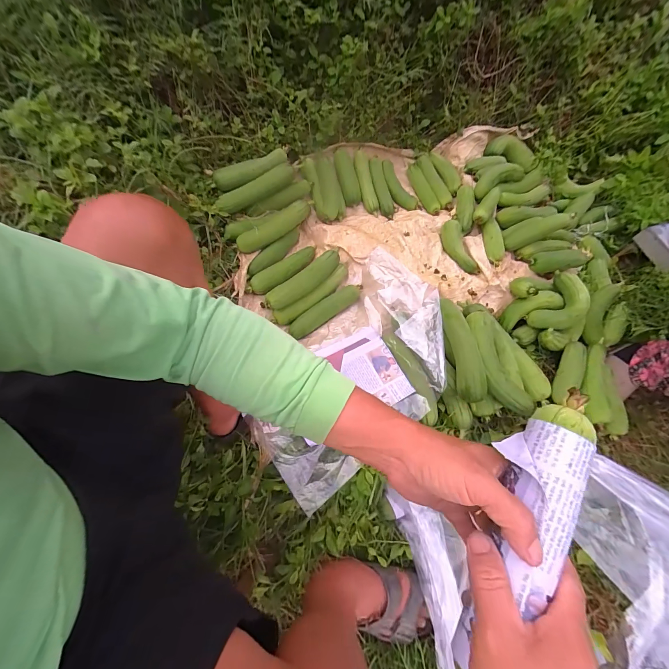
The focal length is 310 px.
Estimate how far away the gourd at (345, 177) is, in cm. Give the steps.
Edge pixels: (341, 148), (353, 206)
Real size ≈ 19.4 cm
Size in the image = √((353 - 341)² + (206 - 148)²) = 59 px
Depth = focal length × real size / size in the image = 310 × 19.4 / 59 = 101.9 cm
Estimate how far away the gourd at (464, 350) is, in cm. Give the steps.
Edge pixels: (449, 299), (476, 402)
Real size ≈ 22.9 cm
Size in the image = √((476 - 449)² + (402 - 299)²) = 106 px
Depth = focal length × real size / size in the image = 310 × 22.9 / 106 = 67.0 cm
